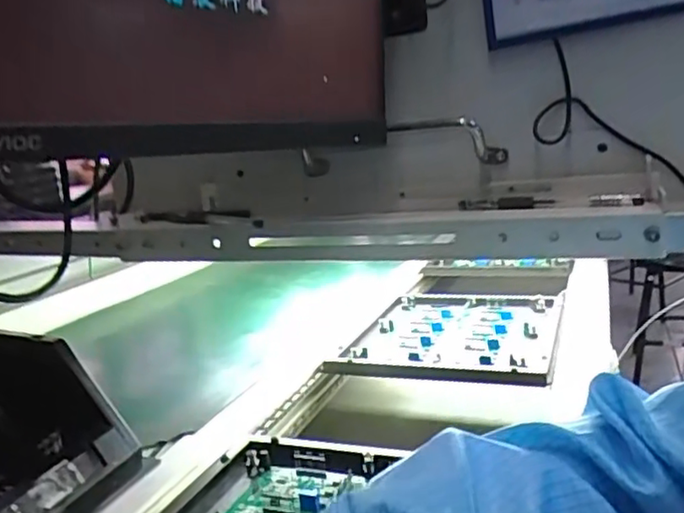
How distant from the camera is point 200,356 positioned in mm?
878

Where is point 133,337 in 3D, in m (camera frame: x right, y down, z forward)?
(-0.272, 0.107, 0.843)

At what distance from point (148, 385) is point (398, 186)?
0.466 m

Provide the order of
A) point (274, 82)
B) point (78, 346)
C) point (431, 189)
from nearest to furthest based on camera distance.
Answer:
point (431, 189) → point (274, 82) → point (78, 346)

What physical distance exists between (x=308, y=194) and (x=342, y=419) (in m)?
0.311

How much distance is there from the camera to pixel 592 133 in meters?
0.533

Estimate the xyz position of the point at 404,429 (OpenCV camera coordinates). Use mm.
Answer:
(79, 219, 813)

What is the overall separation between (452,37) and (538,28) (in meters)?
0.083

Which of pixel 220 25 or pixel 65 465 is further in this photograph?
pixel 220 25

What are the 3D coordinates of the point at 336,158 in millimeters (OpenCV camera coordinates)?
(-5, -90, 587)

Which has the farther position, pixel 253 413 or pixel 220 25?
pixel 253 413

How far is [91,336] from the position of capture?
2.690 feet

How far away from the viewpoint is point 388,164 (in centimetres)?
58.3

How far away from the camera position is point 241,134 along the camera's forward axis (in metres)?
0.439

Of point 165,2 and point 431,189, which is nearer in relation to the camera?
point 165,2

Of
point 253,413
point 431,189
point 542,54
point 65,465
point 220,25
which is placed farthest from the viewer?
point 253,413

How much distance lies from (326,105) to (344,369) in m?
0.350

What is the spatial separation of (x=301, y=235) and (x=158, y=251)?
162 millimetres

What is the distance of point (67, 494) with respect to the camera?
15.32 inches

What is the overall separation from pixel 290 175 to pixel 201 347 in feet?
1.130

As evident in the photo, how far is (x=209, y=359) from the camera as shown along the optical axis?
0.885m

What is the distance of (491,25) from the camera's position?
0.553 metres

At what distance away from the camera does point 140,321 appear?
0.856 m
